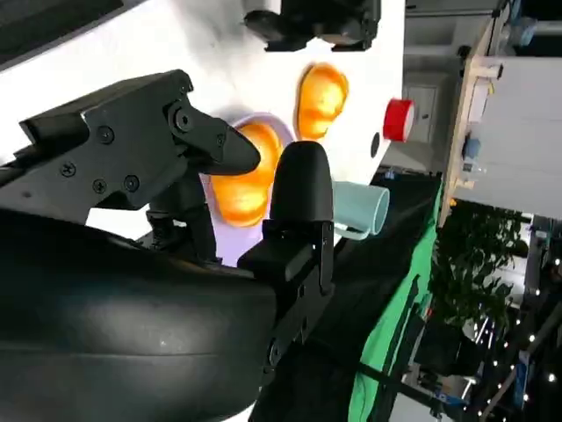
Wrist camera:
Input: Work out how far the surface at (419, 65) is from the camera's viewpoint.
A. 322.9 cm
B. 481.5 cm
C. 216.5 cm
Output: C. 216.5 cm
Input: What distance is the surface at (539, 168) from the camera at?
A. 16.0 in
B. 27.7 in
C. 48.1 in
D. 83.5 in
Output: D. 83.5 in
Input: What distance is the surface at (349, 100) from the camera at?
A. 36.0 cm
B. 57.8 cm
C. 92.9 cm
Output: B. 57.8 cm
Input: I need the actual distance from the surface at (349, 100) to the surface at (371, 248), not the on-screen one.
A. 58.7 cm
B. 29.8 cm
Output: A. 58.7 cm
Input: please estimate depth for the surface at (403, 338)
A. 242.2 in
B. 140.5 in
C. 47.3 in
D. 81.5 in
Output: C. 47.3 in
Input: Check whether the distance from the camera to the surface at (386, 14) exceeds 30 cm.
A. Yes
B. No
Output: A. Yes
